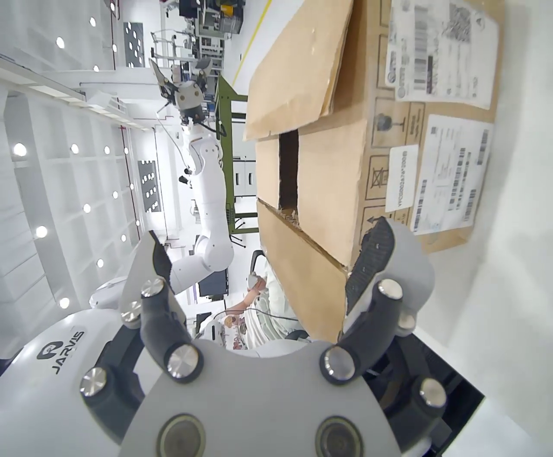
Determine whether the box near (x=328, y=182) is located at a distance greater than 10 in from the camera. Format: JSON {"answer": false}
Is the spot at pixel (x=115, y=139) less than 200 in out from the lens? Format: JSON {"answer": false}
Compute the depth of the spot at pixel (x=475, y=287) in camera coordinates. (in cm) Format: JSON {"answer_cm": 20.6}
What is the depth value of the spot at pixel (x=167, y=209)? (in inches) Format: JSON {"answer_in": 264.7}
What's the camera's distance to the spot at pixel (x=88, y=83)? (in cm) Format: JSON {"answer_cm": 436.7}
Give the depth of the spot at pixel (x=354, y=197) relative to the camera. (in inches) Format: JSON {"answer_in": 6.2}
